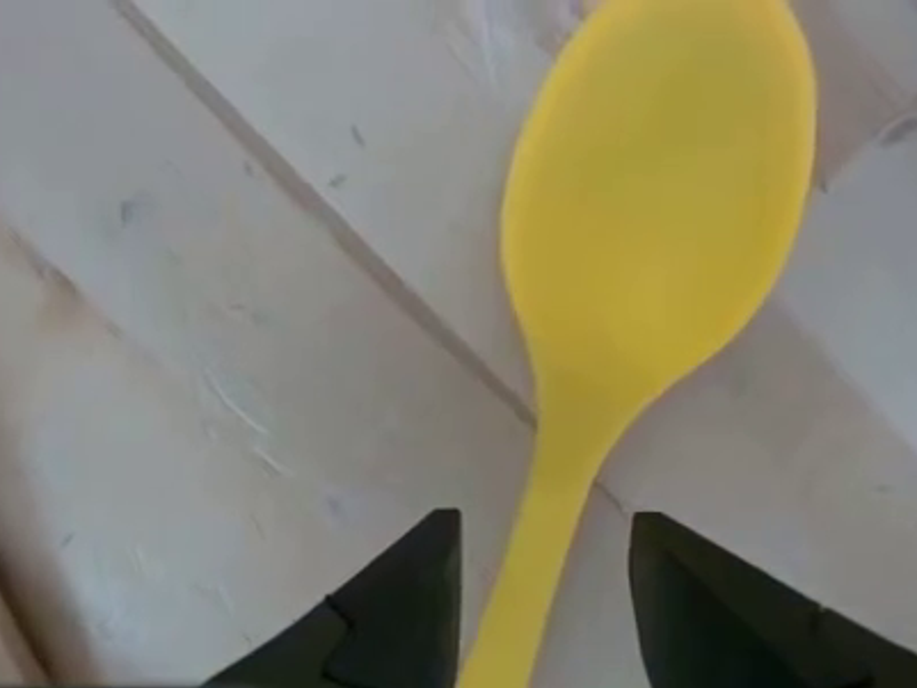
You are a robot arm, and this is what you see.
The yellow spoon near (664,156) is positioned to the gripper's right.
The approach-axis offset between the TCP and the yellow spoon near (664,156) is 2 cm.
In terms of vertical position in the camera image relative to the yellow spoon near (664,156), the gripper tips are further down.
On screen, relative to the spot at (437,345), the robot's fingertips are lower.
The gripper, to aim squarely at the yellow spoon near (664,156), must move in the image up.
